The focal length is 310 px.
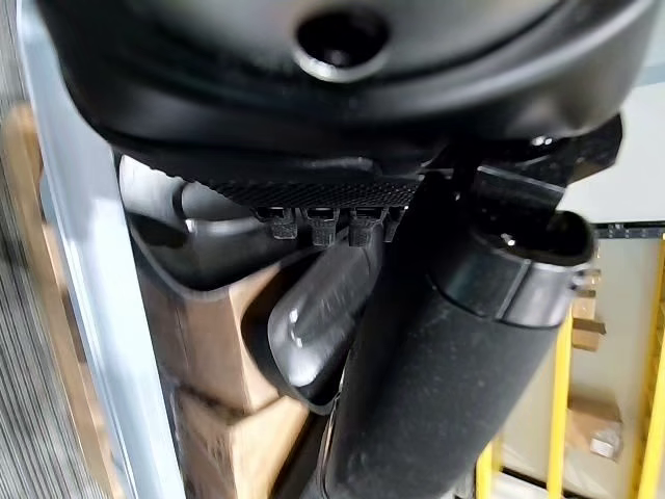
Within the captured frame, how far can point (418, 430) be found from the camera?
0.214ft

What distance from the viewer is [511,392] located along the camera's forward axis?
6.1 cm

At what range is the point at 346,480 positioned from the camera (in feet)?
0.259

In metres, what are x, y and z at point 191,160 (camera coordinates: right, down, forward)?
(-0.030, -0.020, 0.060)

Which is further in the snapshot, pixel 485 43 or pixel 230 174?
pixel 230 174

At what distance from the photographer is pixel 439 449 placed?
67mm

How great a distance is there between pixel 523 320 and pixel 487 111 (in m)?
0.035

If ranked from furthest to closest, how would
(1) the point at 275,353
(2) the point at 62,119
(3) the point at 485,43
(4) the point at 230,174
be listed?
(1) the point at 275,353 → (2) the point at 62,119 → (4) the point at 230,174 → (3) the point at 485,43

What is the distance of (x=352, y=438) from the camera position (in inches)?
2.89

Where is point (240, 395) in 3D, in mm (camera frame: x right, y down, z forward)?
(-107, 131, 311)

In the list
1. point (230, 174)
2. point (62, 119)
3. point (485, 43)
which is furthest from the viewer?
point (62, 119)

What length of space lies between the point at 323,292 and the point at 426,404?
0.848 feet

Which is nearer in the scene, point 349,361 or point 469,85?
point 469,85

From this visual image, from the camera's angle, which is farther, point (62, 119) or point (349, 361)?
point (62, 119)

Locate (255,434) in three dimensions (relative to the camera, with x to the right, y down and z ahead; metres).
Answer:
(-0.093, 0.171, 0.315)

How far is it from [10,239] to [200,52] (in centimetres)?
63.9

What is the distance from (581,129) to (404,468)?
0.075 meters

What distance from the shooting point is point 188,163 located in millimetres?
61

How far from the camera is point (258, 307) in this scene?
29.4 centimetres

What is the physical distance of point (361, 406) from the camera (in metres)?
0.070

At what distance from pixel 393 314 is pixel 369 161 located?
30 millimetres

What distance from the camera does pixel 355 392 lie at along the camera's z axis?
0.233 feet

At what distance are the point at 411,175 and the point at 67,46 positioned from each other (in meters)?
0.058
